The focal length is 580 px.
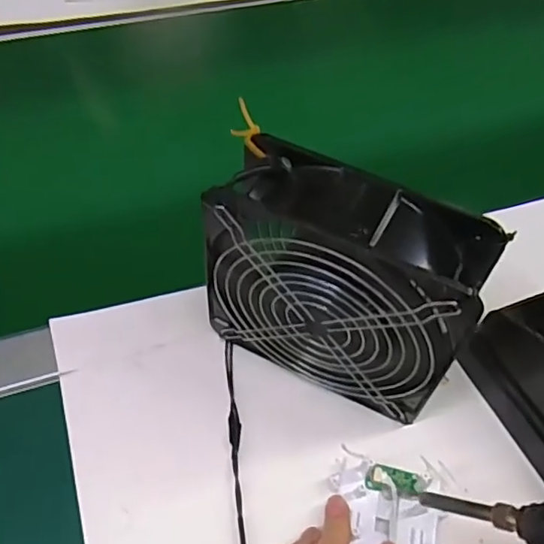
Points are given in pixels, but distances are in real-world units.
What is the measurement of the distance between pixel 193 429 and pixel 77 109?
0.865m

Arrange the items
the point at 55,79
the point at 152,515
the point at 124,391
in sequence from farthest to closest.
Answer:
the point at 55,79
the point at 124,391
the point at 152,515

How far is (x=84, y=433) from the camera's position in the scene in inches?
14.16

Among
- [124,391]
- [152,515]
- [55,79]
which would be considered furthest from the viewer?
[55,79]

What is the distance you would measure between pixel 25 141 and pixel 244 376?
79.7 centimetres

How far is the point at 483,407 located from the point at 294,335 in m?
0.144

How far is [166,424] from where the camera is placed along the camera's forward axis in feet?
1.200

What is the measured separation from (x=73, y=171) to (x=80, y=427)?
824 mm

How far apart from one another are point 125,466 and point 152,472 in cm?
1.7

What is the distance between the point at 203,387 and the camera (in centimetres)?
38.3

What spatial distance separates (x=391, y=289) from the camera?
0.927 ft

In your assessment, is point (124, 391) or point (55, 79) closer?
point (124, 391)

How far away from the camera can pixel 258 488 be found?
346 millimetres

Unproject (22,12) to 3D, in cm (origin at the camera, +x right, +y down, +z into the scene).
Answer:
(-28.3, -29.4, 65.6)

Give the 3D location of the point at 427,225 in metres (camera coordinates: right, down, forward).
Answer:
(0.082, -0.025, 0.306)

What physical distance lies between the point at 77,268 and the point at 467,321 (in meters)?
0.964

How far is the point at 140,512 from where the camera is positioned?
1.101 feet

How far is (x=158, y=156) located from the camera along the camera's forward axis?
1183mm

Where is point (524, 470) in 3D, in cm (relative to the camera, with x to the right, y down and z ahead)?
(15.9, 12.6, 36.6)

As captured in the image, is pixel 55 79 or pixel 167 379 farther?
pixel 55 79

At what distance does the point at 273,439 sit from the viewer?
369mm

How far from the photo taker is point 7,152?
98.8 cm

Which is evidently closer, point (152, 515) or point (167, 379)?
point (152, 515)
